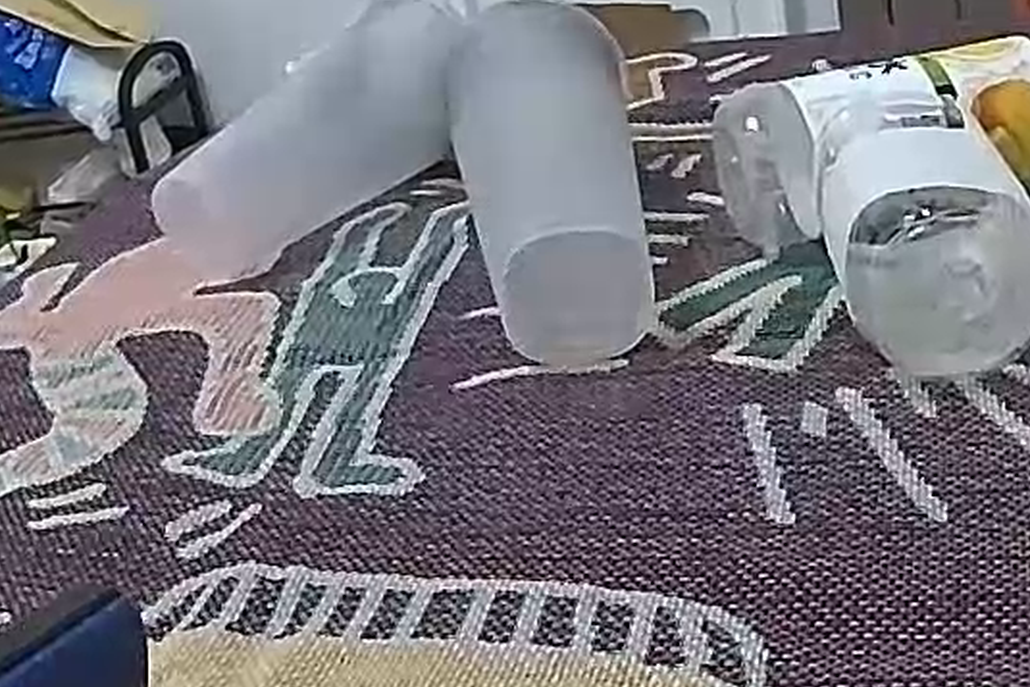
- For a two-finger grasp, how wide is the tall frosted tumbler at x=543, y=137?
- ~62 millimeters
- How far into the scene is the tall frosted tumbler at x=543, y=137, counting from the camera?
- ~536 millimeters
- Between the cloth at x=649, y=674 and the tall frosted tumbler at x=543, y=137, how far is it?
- ~245 millimeters
